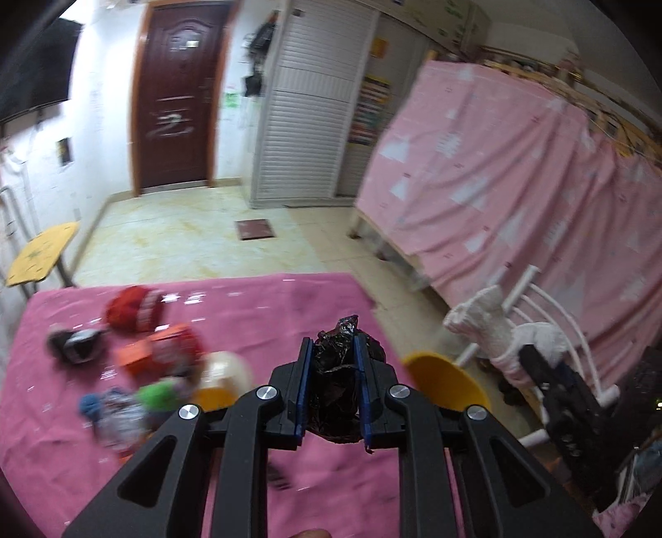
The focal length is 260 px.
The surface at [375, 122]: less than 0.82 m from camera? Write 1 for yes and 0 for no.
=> 0
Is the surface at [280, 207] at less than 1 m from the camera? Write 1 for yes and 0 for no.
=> 0
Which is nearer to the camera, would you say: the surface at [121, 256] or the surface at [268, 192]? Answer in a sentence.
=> That would be the surface at [121, 256].
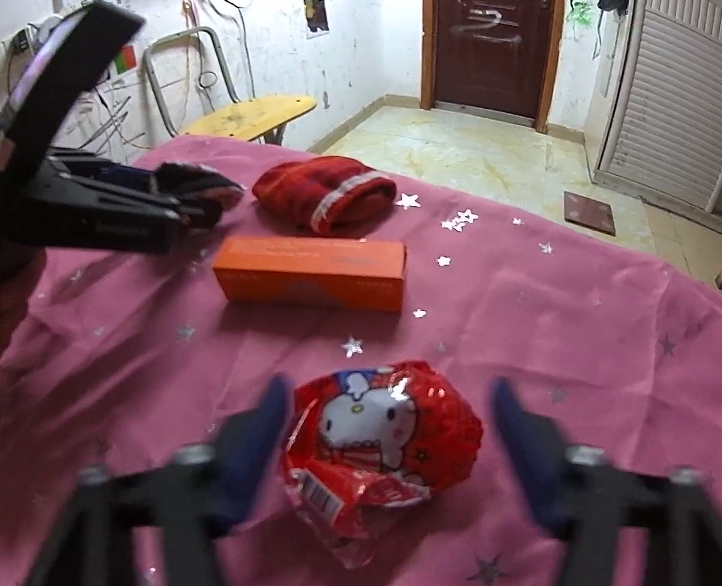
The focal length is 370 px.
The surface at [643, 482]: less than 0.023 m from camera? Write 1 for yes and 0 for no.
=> 0
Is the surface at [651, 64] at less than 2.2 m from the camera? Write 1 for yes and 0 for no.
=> 1
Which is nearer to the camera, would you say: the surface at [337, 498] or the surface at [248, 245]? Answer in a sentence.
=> That would be the surface at [337, 498].
